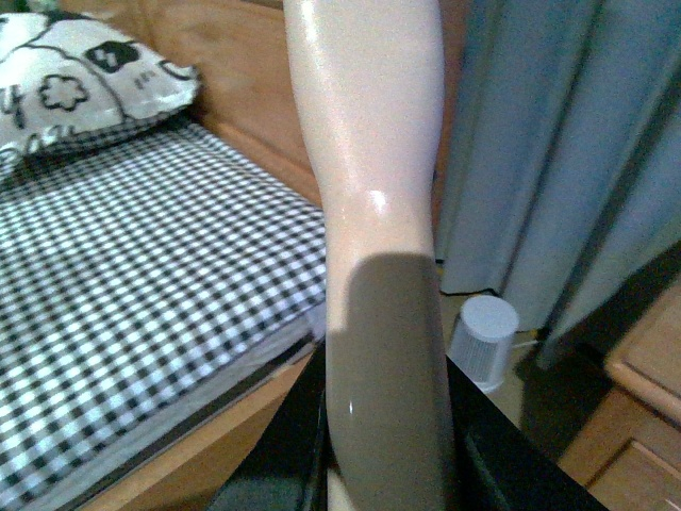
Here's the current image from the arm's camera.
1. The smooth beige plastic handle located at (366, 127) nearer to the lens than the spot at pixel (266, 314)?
Yes
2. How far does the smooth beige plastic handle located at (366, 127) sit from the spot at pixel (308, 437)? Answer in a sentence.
A string stretched from the spot at pixel (308, 437) to the smooth beige plastic handle located at (366, 127) would measure 2.4 in.
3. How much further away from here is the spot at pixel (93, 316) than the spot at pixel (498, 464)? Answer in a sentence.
The depth gap between the spot at pixel (498, 464) and the farther spot at pixel (93, 316) is 17.2 in.
